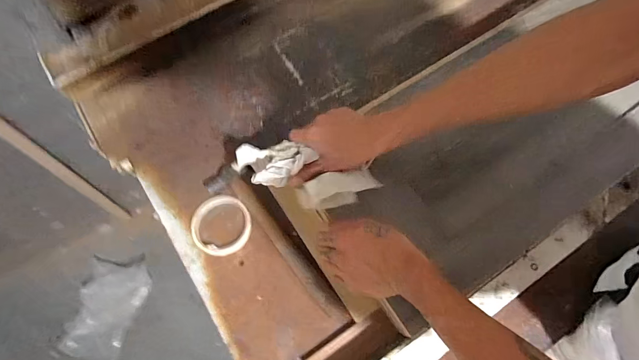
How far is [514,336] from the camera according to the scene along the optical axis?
31.9cm

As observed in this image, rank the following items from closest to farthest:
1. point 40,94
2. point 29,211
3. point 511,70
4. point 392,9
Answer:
1. point 511,70
2. point 392,9
3. point 40,94
4. point 29,211

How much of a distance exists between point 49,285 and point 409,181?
1.418 meters

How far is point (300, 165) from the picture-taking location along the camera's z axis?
446mm

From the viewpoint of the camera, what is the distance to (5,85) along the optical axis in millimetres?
828

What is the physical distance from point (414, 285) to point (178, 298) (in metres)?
1.108

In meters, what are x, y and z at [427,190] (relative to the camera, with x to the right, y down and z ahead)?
(0.148, 0.014, 0.469)

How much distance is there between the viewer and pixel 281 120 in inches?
23.33

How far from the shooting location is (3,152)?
943 mm

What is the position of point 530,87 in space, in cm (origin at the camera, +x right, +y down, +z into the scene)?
(19.7, -8.7, 31.8)

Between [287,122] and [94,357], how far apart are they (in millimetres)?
1195

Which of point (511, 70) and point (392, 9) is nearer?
point (511, 70)

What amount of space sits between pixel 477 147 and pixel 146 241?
1.276 metres

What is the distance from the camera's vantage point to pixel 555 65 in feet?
0.991

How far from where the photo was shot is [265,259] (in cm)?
52.1

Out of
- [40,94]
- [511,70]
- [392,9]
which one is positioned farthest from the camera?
[40,94]

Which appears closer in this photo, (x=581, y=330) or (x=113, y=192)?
(x=581, y=330)

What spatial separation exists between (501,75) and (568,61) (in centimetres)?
5.2

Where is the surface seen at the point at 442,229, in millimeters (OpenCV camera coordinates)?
(164, 65, 453)

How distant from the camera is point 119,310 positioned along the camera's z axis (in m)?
1.213

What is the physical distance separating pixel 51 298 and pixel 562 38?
1.613 metres

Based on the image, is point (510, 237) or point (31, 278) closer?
point (510, 237)

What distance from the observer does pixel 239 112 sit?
595mm
